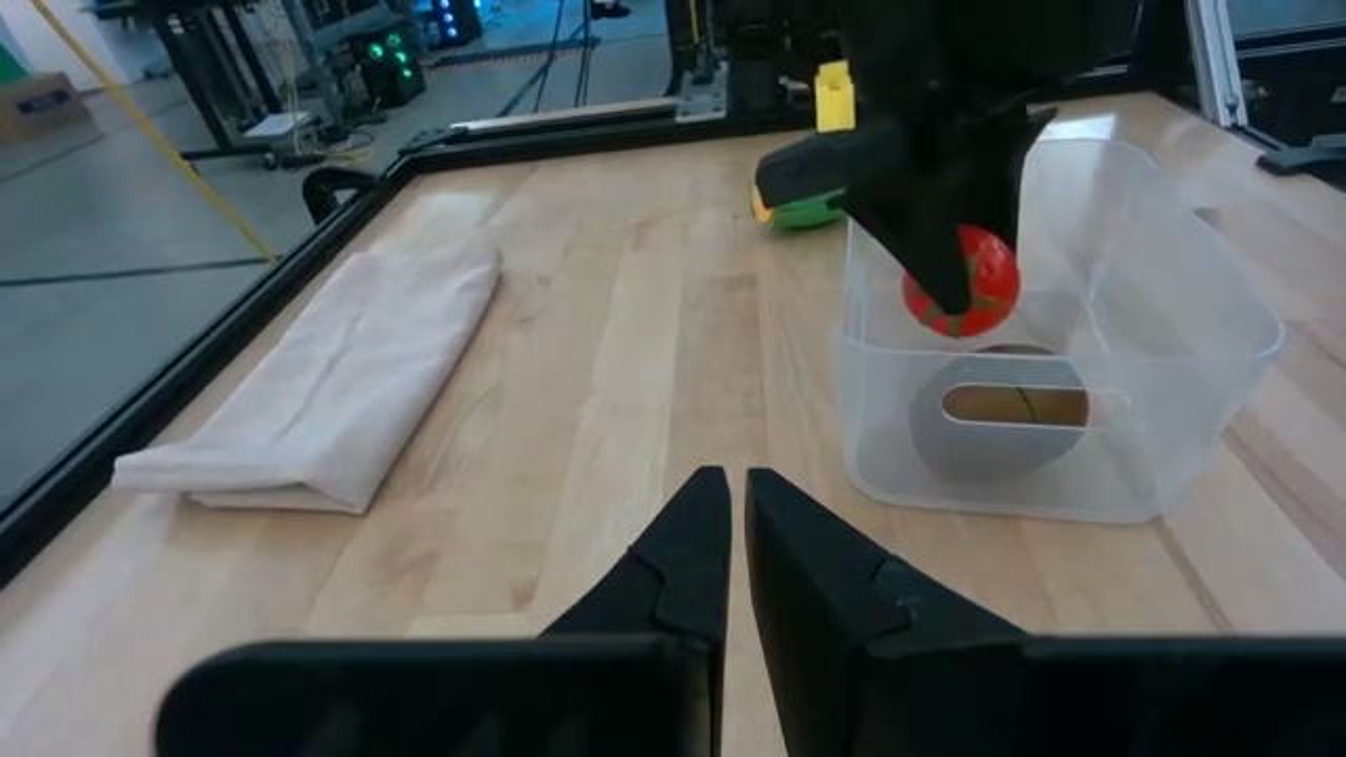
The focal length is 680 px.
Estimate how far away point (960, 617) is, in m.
0.061
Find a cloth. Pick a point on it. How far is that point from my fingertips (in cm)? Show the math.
Where the fingertips would meet: at (741, 505), depth ≈ 11.0 cm
Cloth: at (297, 444), depth ≈ 33.5 cm
Forward = object depth - fingertip depth = 33.5 - 11.0 = 22.5 cm
Right of the fingertips ≈ -19.8 cm
Down from the fingertips ≈ 1.0 cm
Total distance = sqrt(forward^2 + right^2 + down^2) = sqrt(22.5^2 + (-19.8)^2 + 1.0^2) = 30.0 cm
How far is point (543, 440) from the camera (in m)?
0.339
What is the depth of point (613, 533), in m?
0.285
